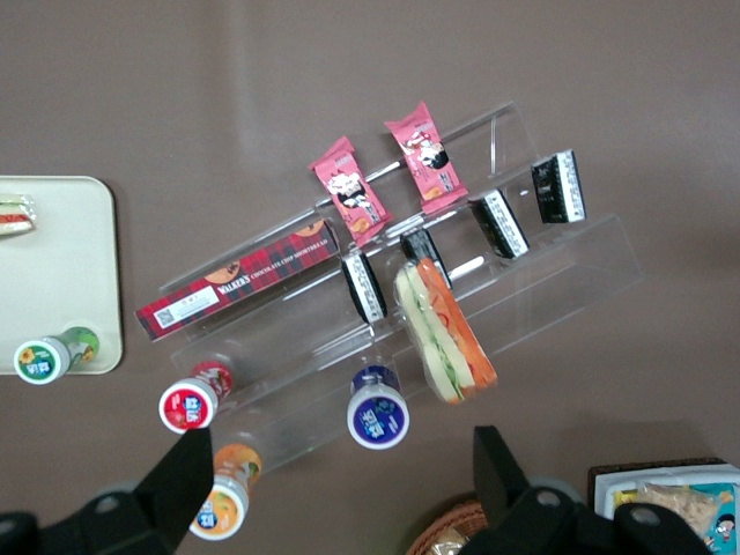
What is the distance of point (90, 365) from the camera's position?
608 mm

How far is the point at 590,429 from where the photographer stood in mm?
653

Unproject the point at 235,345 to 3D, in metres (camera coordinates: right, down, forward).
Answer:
(-0.193, 0.093, 0.616)

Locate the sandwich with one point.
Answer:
[13, 215]

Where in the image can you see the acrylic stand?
(555, 290)

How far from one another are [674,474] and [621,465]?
0.066 meters

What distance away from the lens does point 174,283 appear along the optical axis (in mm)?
598

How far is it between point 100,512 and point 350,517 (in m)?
0.641

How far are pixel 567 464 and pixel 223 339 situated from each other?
53.3 cm

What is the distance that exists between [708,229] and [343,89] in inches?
21.40

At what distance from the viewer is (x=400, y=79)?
0.586 meters

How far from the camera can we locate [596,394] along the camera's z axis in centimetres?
64.7

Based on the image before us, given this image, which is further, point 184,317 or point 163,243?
point 163,243

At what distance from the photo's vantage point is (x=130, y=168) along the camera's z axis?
58.5cm

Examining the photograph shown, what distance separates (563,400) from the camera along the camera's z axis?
0.646 metres

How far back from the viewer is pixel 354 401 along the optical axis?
401 millimetres

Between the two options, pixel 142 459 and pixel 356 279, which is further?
pixel 142 459

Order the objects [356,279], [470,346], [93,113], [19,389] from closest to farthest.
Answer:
[470,346], [356,279], [93,113], [19,389]

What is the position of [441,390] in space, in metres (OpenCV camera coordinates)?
(0.055, 0.094, 0.374)
